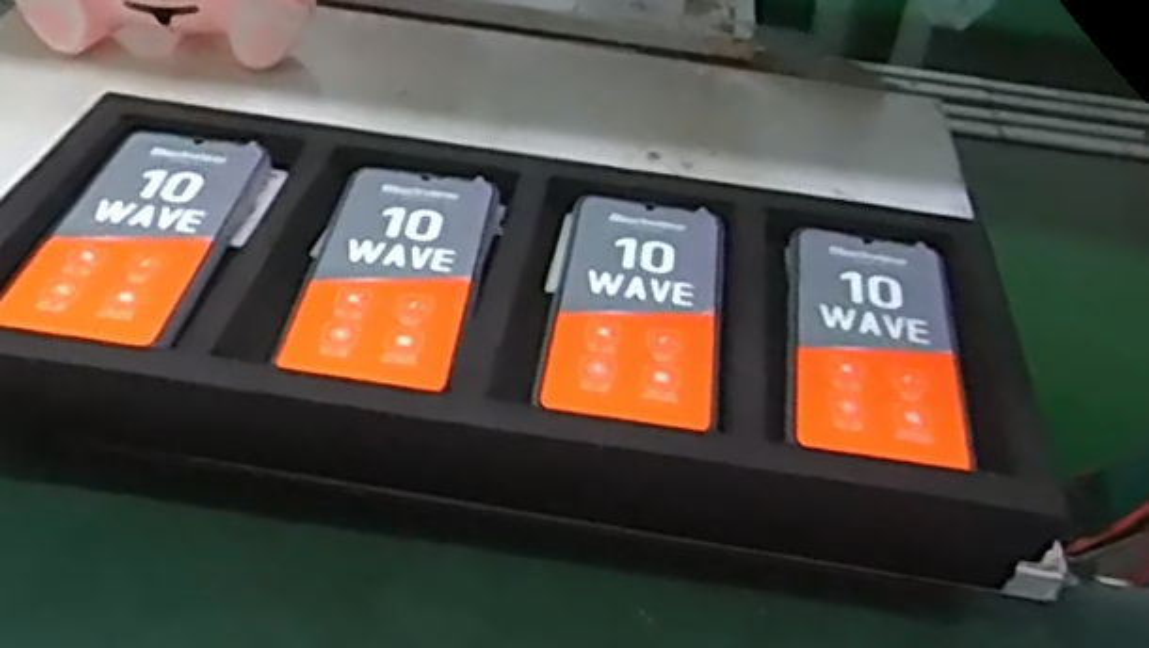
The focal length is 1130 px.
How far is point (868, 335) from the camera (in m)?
0.52
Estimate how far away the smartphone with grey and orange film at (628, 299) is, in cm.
53.6
